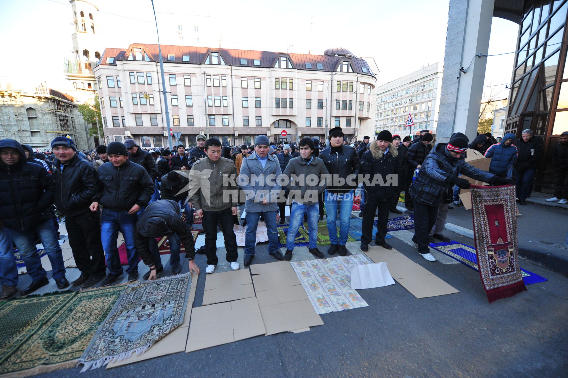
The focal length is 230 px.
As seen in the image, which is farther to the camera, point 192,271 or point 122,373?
point 192,271

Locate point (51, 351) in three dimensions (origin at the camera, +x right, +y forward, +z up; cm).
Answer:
(-218, 214, -153)

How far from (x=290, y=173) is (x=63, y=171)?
318 cm

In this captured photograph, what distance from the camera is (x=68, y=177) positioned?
9.97ft

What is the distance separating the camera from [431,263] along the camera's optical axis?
3643 mm

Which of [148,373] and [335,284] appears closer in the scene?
[148,373]

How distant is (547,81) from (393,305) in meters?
9.06

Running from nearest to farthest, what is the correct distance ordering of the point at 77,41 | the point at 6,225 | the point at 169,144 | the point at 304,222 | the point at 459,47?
the point at 6,225 → the point at 304,222 → the point at 459,47 → the point at 169,144 → the point at 77,41

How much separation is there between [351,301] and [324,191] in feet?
7.85

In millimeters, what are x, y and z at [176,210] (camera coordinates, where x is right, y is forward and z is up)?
(-1686, 3561, -333)

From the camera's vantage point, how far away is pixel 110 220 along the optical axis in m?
3.25

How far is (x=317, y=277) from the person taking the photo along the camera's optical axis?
10.8 feet

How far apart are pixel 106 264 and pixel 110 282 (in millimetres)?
296

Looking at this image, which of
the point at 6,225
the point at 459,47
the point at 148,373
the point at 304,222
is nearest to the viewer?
the point at 148,373

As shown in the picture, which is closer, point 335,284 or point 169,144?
point 335,284

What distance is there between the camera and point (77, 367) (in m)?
2.00

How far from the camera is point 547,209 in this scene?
554 centimetres

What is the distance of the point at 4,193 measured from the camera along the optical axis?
284cm

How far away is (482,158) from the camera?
5.54 meters

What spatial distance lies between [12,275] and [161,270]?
1.81 meters

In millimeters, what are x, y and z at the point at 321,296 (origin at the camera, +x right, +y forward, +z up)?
(472, 2869, -1357)

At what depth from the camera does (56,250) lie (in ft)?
10.5

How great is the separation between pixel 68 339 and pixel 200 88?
105 ft
